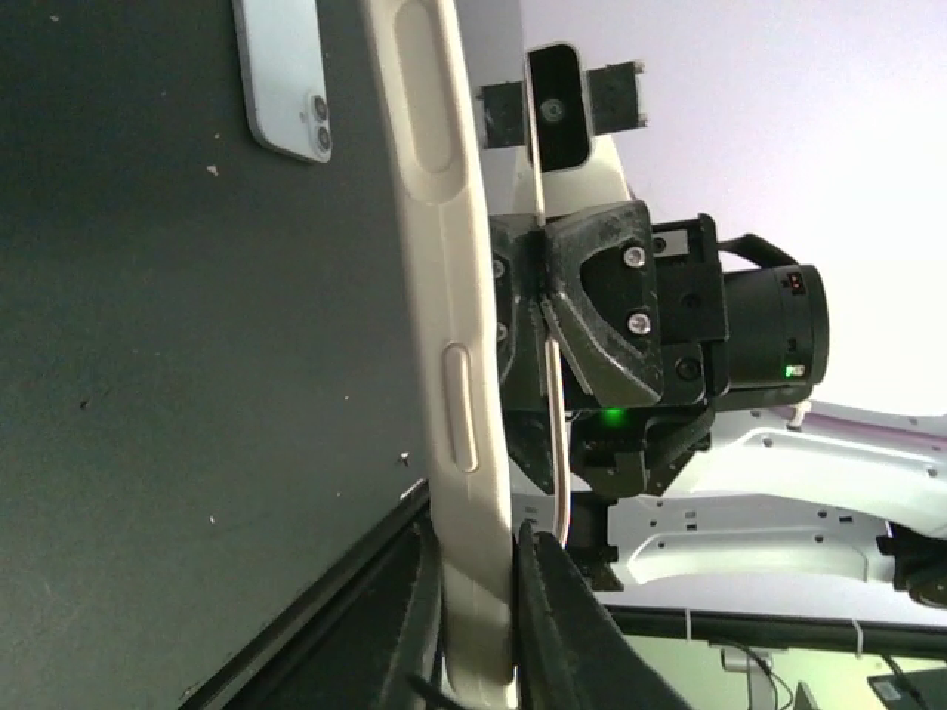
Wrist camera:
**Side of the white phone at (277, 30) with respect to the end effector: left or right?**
Left, as far as I can tell.

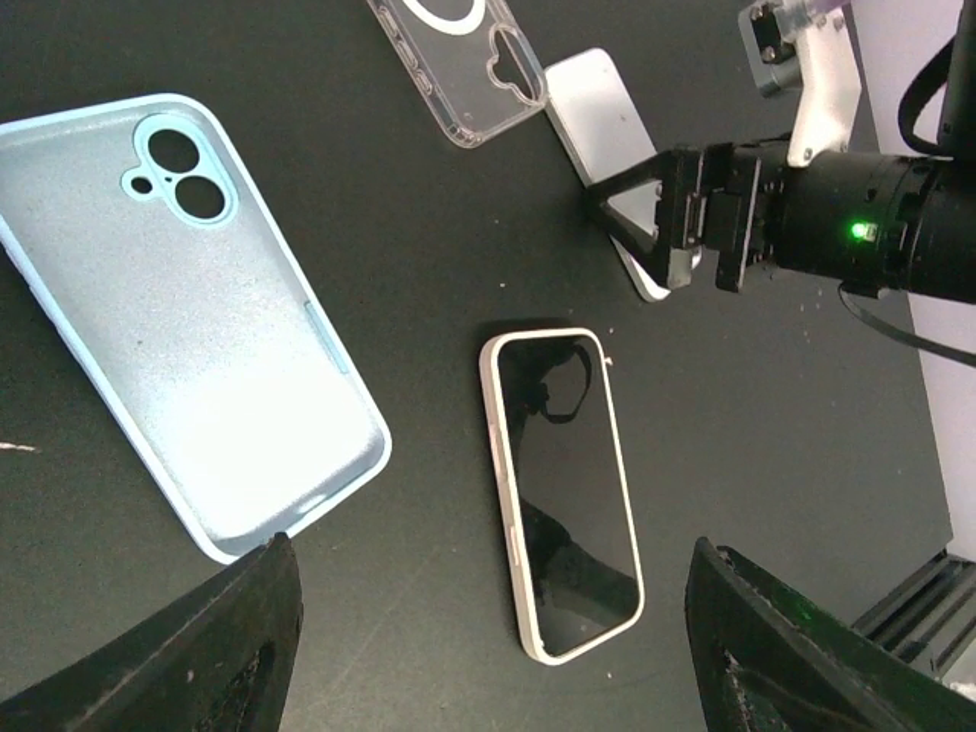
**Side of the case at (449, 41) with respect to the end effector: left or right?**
Left, as far as I can tell.

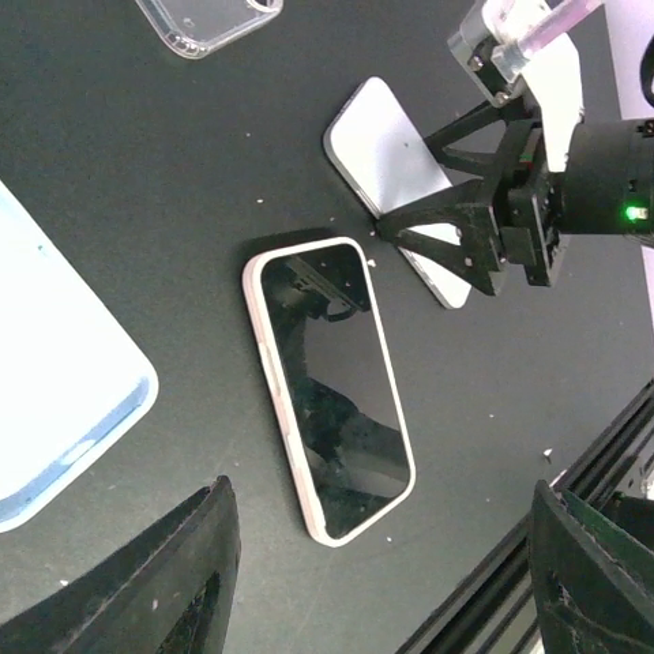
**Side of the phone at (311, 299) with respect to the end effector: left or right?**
Left, as far as I can tell.

